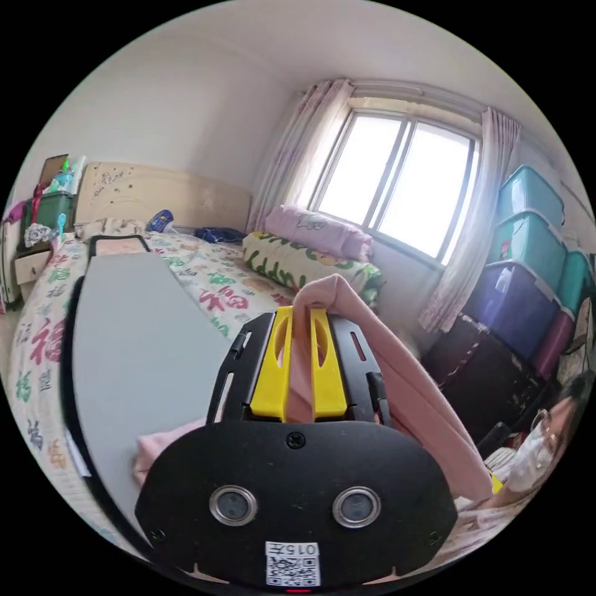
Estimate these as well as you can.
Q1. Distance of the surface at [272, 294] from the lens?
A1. 110.3 centimetres

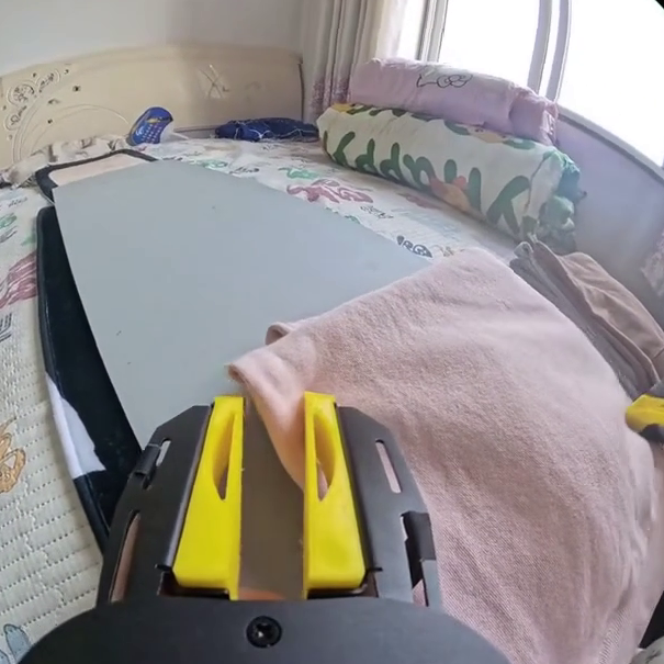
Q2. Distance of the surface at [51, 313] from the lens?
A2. 29.1 centimetres

